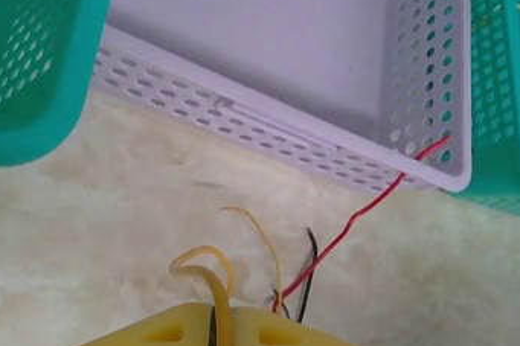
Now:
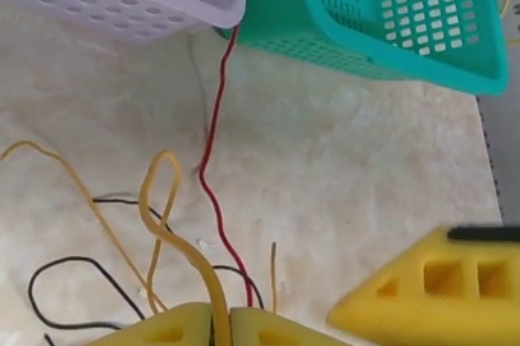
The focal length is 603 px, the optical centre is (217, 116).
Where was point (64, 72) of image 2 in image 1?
[310, 216]
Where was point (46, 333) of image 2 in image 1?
out of view
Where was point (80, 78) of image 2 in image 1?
[321, 222]
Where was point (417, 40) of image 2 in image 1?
out of view
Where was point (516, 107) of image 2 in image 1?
out of view
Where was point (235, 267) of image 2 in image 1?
out of view
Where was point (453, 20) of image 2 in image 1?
out of view
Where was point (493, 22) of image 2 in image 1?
out of view
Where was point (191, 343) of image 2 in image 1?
on the gripper
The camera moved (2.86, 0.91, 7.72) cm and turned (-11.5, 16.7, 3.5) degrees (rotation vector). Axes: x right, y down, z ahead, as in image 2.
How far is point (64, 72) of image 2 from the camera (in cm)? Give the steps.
In image 1: (310, 216)
Lens distortion: small
Corrected for the turn = (310, 216) rotated by (11.5, -16.7, -3.5) degrees = (135, 93)
Shift in x = 135 - 64 = 71 px
Pixels from centre = 135 - 217 = -82 px
Depth = (focal length * move right - pixels from centre * move ahead) / shift = (603 * 2.86 - (-82) * 7.72) / 71 = (1724.58 - (-633.04)) / 71 = 2357.62 / 71 = 33.2 cm
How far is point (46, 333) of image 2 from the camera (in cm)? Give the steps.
In image 1: out of view, so can't triangulate
Depth: about 29.2 cm
